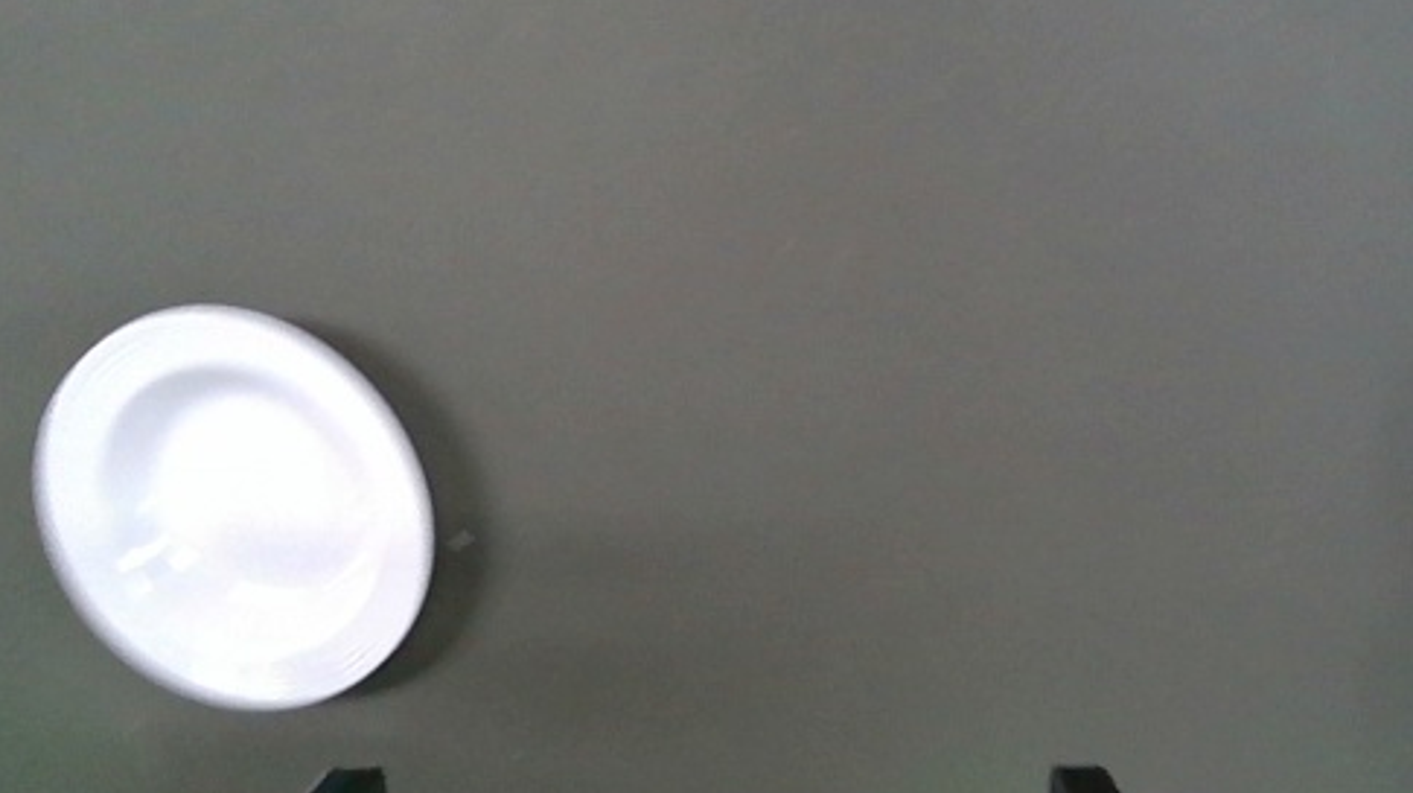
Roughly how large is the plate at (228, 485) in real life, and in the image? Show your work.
Actual size ≈ 22.2 cm
Edge pixels: (83, 359), (384, 660)
Size in the image = √((384 - 83)² + (660 - 359)²) = 426 px
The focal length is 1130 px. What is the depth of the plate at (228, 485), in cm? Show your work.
Distance = focal length × actual size / size in the image = 1130 × 22.2 / 426 = 58.9 cm
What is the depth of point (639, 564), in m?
0.601
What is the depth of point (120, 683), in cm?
67.1
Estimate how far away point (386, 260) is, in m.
0.580
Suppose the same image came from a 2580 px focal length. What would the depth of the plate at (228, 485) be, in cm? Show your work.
Distance = focal length × actual size / size in the image = 2580 × 22.2 / 426 = 134.5 cm
